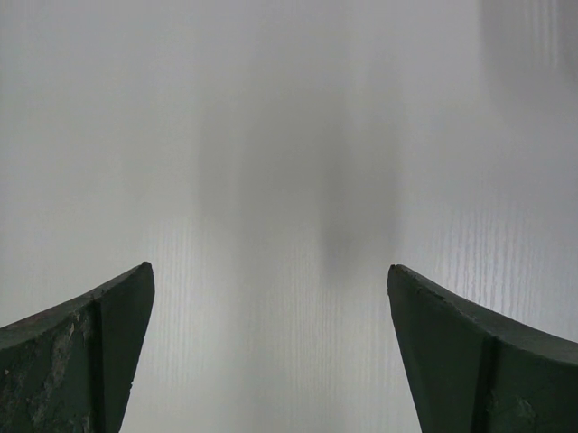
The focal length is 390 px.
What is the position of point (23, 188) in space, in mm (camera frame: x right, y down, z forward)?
(-263, -28, 378)

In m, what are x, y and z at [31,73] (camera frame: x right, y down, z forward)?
(-0.256, -0.142, 0.378)

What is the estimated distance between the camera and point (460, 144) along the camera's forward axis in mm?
275

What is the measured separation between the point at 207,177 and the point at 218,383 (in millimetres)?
172

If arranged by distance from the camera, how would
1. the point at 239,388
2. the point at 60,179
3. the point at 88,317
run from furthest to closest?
1. the point at 60,179
2. the point at 239,388
3. the point at 88,317

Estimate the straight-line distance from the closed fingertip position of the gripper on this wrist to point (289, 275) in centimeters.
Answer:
15.9

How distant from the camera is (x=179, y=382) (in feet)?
1.081

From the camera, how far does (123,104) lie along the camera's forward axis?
349 millimetres

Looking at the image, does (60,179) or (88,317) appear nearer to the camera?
(88,317)

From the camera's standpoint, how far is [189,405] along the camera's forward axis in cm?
32.7

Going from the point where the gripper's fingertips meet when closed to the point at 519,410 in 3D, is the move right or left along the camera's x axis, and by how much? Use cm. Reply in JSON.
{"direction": "right", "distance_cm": 4.9}

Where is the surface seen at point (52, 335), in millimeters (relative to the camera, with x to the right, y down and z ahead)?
(-50, 25, 81)

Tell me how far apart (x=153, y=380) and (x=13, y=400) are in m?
0.298

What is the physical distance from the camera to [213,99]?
325 millimetres

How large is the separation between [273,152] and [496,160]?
161 millimetres

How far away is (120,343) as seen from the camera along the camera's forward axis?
114mm

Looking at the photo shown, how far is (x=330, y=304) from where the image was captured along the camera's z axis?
297mm

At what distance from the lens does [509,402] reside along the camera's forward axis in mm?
73

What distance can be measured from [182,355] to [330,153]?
20.9 cm

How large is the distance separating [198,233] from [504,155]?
0.779ft

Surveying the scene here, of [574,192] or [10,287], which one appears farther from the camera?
[10,287]

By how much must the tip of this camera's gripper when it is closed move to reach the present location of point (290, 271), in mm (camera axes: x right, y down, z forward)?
(8, 22, 157)

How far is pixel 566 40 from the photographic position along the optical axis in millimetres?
260

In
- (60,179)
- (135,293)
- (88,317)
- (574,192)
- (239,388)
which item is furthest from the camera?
(60,179)

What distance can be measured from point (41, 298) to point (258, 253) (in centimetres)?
23.0

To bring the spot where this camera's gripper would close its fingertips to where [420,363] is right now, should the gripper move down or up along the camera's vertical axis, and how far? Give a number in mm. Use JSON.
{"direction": "down", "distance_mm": 22}

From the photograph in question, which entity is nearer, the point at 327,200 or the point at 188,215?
the point at 327,200
